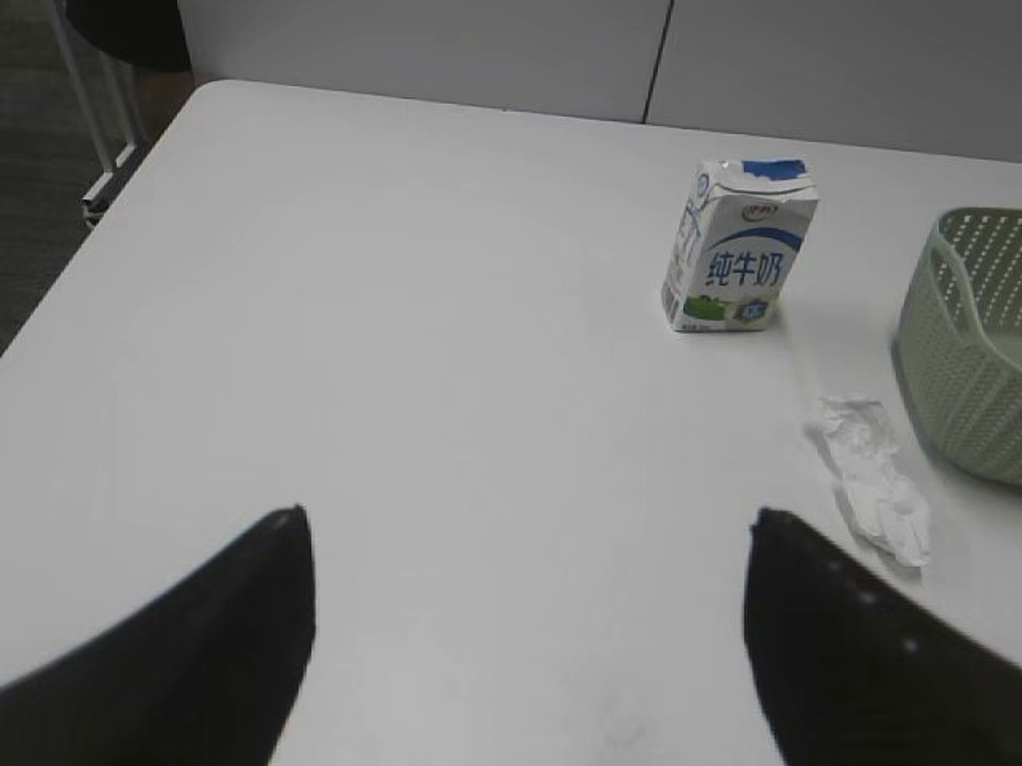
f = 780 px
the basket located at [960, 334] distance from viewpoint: 0.42 m
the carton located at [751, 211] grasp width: 0.07 m
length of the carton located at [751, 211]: 0.11 m
